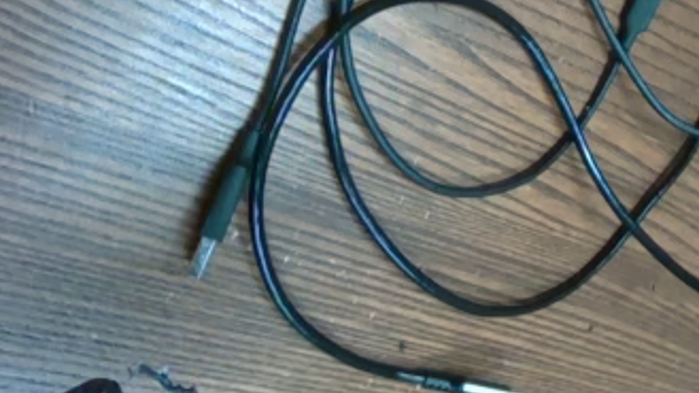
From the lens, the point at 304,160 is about 9.7 in away.
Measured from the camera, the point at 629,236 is 12.3 in away.
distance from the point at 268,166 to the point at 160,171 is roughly 1.3 in
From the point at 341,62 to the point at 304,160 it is 1.4 in.
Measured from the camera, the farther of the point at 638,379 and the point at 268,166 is the point at 638,379.
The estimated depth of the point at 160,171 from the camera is 9.0 in.
